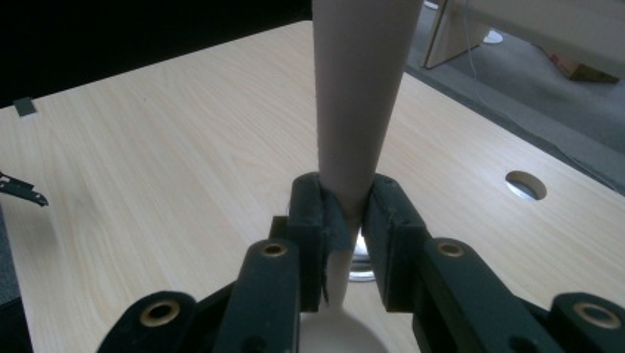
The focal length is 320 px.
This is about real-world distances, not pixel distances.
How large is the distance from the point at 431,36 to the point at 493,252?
1480 millimetres

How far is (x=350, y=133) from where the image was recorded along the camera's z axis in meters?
0.074

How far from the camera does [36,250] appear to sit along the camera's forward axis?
0.315 metres

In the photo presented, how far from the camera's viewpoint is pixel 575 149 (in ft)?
4.231

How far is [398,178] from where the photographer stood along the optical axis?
0.392m

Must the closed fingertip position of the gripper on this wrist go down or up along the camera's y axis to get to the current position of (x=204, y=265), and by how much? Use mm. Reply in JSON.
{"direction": "down", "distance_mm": 78}

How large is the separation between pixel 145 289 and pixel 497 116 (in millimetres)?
1527

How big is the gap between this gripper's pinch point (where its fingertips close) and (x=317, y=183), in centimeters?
1.8

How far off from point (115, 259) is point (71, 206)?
9.5 centimetres

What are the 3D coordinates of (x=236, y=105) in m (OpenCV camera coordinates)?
(-0.111, -0.107, 0.474)

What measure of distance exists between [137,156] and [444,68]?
5.367 ft

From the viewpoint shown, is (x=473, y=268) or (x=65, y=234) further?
(x=65, y=234)

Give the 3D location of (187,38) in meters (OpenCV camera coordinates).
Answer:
(-0.302, -0.340, 0.781)

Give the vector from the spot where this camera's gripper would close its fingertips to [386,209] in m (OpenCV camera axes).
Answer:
(0.011, 0.000, -0.029)

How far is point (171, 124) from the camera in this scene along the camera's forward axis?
0.442 metres

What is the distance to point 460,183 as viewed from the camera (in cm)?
39.2

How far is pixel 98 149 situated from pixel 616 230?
0.625m

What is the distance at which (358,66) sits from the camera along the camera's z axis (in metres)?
0.061

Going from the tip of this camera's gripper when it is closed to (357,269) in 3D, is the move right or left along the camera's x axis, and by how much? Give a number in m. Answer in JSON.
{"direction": "right", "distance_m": 0.036}

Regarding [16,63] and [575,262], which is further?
[16,63]

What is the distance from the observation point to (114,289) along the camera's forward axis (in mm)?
292

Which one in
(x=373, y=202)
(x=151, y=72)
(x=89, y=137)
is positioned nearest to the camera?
(x=373, y=202)

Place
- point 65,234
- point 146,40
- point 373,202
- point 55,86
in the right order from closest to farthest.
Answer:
point 373,202 → point 65,234 → point 55,86 → point 146,40

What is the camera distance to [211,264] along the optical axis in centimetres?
31.1

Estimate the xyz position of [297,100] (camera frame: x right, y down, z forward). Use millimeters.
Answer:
(-21, -117, 487)

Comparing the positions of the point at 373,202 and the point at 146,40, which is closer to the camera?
the point at 373,202

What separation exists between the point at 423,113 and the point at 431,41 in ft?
4.208
